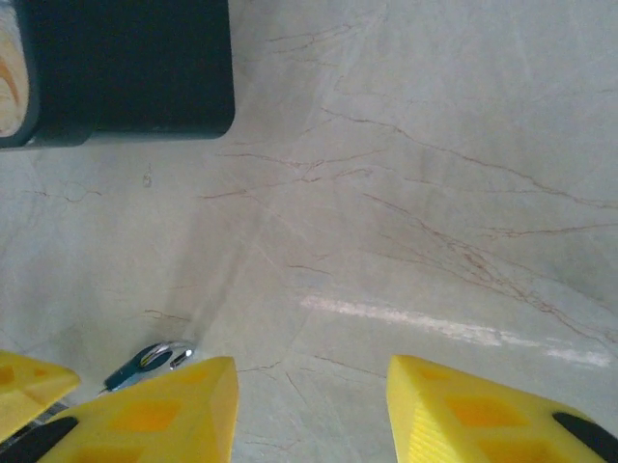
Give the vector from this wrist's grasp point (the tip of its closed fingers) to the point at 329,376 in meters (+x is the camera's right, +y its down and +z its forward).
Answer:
(0.009, 0.025, 0.064)

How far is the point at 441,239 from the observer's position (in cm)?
12.5

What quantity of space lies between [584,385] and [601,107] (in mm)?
81

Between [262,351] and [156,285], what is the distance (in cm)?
6.7

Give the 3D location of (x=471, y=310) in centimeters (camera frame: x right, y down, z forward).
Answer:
(5.5, 2.6, 12.5)

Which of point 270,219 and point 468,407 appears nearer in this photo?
point 468,407

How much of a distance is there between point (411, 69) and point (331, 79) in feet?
0.09

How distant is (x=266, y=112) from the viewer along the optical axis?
14.4 centimetres

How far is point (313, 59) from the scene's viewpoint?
5.16 inches

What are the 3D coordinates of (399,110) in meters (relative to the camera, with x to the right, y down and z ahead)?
(0.031, -0.039, 0.122)

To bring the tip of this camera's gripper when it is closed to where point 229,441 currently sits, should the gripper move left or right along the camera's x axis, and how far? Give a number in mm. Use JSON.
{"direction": "left", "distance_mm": 19}

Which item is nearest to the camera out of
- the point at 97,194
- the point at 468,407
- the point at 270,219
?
the point at 468,407

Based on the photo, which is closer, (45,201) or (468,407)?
(468,407)

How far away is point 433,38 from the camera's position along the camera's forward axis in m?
0.11

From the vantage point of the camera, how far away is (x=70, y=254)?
0.23 meters

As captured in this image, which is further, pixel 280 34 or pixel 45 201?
pixel 45 201

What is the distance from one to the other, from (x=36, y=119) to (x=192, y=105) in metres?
0.05

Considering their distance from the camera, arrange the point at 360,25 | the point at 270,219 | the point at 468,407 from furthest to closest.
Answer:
the point at 270,219 → the point at 360,25 → the point at 468,407

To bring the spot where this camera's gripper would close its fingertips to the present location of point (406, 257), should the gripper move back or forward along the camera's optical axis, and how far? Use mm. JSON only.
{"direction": "forward", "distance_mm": 39}

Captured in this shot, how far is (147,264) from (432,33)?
0.16 meters

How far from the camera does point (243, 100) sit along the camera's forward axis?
147 mm

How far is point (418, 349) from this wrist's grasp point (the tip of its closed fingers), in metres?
0.06

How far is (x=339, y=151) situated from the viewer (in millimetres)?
134

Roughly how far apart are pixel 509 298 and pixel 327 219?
0.216 feet

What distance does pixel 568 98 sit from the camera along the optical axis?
101 mm

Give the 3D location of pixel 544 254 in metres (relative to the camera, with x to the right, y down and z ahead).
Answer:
(0.071, 0.006, 0.112)

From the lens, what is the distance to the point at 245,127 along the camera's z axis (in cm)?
15.0
